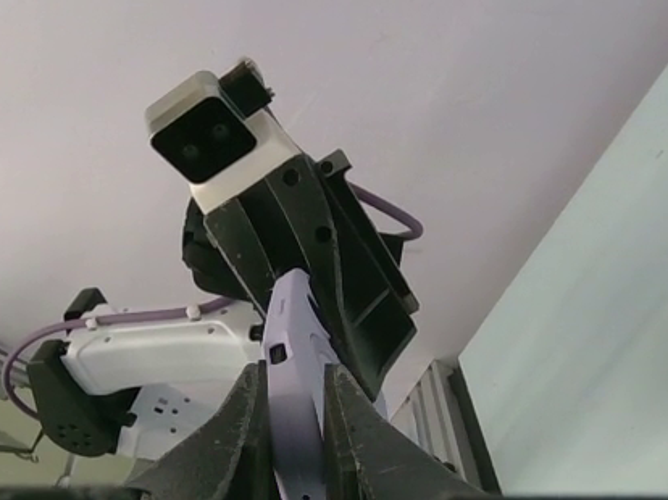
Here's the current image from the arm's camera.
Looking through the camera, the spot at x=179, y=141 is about 0.300 metres away.
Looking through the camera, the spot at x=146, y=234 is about 0.835 metres away.
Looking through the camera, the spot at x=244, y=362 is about 0.443 metres away.
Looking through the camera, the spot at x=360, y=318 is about 0.282 metres away.
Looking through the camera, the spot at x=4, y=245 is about 0.849 metres away.
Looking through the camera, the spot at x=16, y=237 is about 0.845 metres away.
